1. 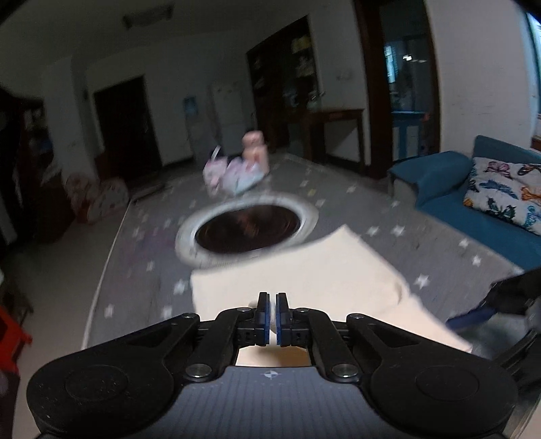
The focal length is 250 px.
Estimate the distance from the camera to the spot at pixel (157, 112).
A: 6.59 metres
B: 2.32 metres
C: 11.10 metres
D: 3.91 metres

D

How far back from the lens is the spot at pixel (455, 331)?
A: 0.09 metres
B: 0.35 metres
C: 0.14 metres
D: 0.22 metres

D

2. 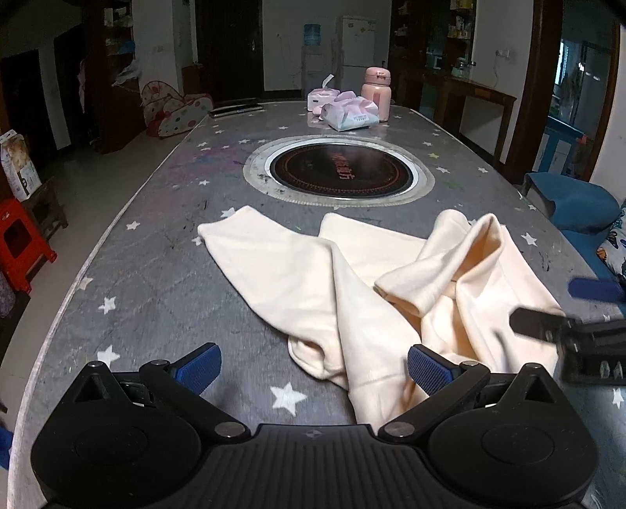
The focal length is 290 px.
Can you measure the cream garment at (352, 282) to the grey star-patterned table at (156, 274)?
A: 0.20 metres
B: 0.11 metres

A

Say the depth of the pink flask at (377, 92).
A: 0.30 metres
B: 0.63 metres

B

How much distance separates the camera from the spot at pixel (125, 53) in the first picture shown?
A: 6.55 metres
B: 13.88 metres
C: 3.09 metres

C

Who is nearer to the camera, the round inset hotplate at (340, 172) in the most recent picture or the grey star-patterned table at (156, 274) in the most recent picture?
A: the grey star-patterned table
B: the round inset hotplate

A

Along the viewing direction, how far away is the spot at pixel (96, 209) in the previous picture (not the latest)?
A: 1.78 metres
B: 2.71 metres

B

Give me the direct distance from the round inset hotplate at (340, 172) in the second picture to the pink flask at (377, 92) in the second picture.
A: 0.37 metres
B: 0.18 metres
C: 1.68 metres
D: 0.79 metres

A

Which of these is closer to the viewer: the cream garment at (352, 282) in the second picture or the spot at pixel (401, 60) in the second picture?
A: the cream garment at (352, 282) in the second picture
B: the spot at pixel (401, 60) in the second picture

A

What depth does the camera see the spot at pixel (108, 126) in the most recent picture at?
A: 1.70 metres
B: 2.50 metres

B

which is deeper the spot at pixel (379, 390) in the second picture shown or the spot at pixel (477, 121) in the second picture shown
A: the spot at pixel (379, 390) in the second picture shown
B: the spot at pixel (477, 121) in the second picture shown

B

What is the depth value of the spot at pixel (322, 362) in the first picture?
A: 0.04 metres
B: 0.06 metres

B

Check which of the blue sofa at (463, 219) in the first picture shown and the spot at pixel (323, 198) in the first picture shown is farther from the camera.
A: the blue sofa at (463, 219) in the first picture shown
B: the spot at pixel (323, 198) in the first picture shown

A

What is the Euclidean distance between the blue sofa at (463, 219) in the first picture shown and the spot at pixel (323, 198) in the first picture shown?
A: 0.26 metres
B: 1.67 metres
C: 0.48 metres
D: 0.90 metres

D

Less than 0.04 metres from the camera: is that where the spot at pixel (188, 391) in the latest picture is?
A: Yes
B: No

B

